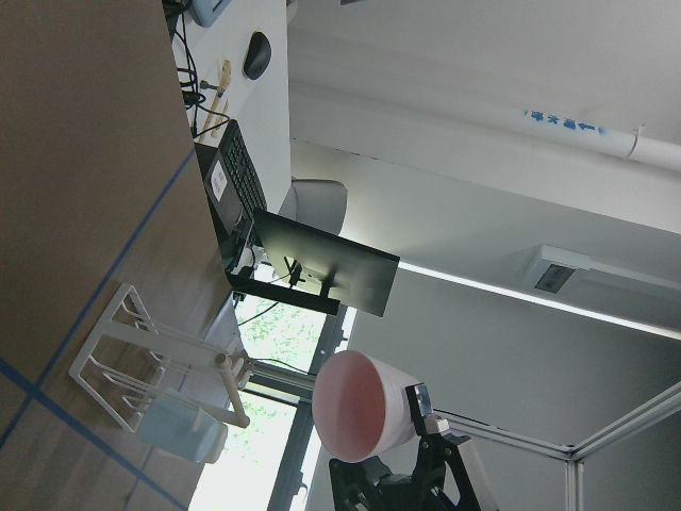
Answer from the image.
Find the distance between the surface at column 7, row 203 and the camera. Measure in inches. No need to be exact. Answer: 17
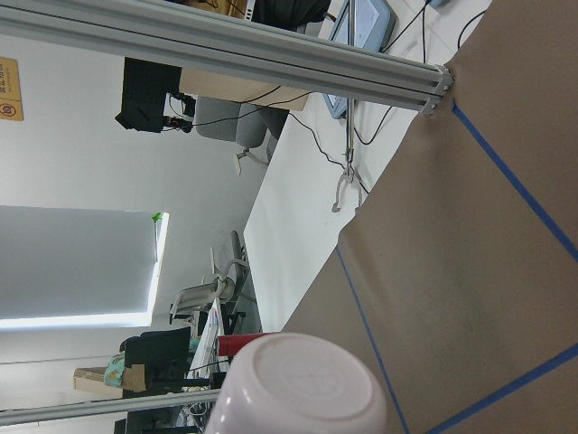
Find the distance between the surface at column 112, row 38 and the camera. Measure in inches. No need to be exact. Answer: 18
